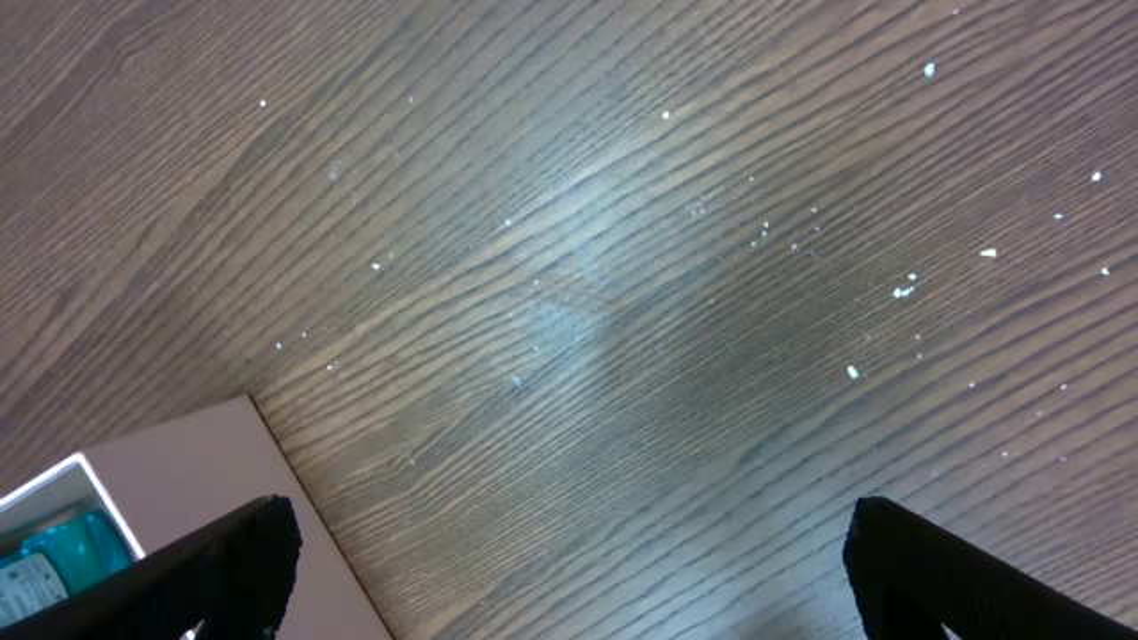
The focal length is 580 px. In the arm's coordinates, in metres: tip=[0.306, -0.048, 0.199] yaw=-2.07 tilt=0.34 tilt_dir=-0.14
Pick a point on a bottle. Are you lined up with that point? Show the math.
Bottle: at (73, 553)
Going straight down, the gripper lands at: (616, 341)
Offset right in the picture ≈ -0.313 m
Offset up in the picture ≈ -0.128 m
Picture right, in the arm's axes = (cos(yaw), sin(yaw)) = (cos(-2.07), sin(-2.07)) = (-0.479, -0.878)
Picture up, in the arm's axes = (-sin(yaw), cos(yaw)) = (0.878, -0.479)
Move = offset right × picture right + offset up × picture up = -0.313 × (-0.479, -0.878) + (-0.128) × (0.878, -0.479) = (0.038, 0.336) m
Goal = tip + move = (0.306, -0.048) + (0.038, 0.336) = (0.344, 0.288) m
Length of the move = √(0.038² + 0.336²) = 0.338 m
Lined up (within 0.02 m)? 0.338 ≥ 0.02, so no
